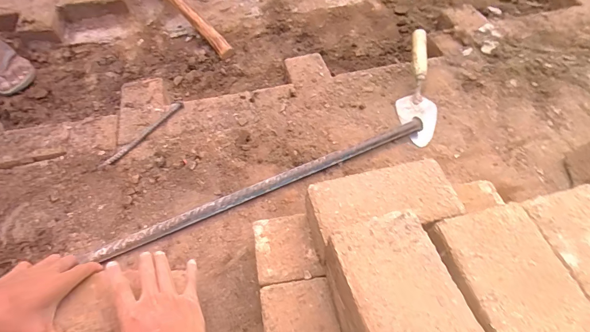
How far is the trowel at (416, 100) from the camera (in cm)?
80.7
